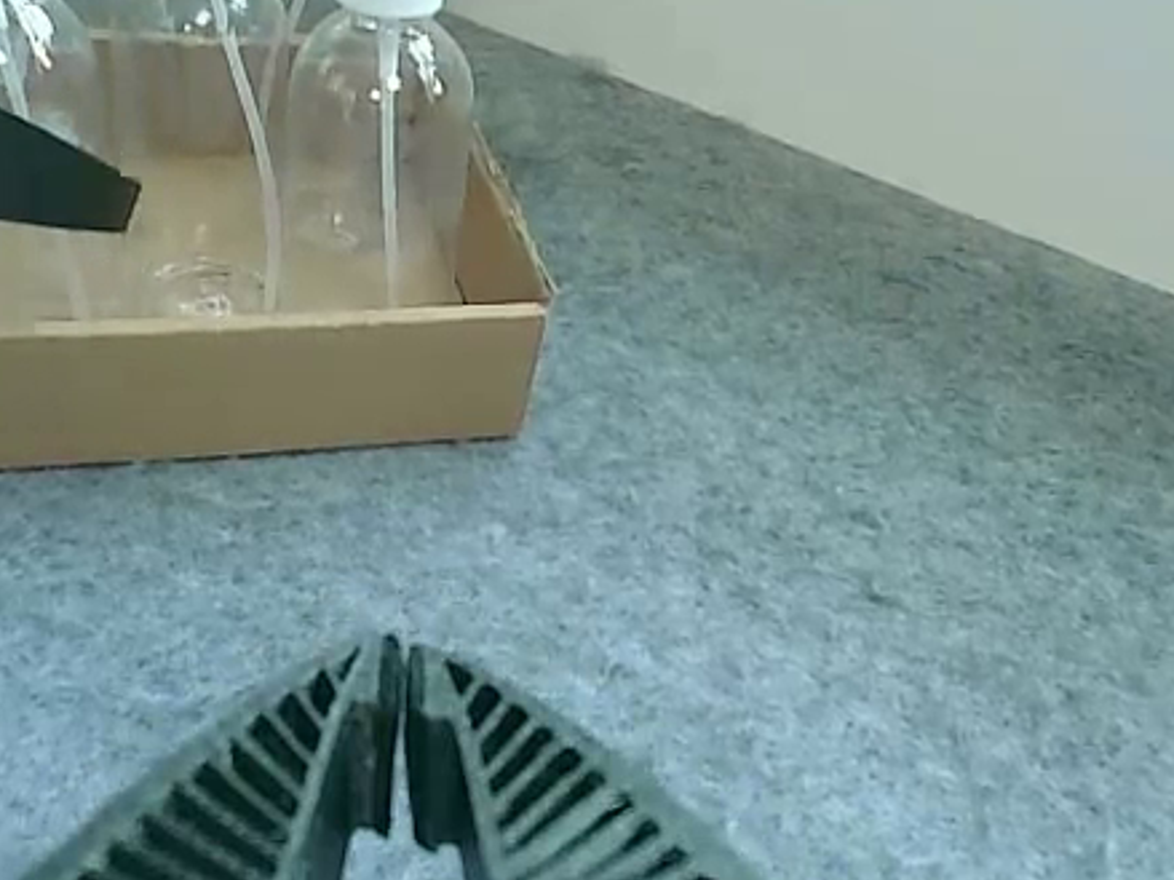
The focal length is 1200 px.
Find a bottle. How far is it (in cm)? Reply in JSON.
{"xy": [383, 84], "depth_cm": 25.7}
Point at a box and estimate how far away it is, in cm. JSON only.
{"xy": [38, 394], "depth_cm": 26.7}
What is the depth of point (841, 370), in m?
0.36
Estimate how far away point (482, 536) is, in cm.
28.6
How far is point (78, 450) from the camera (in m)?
0.28
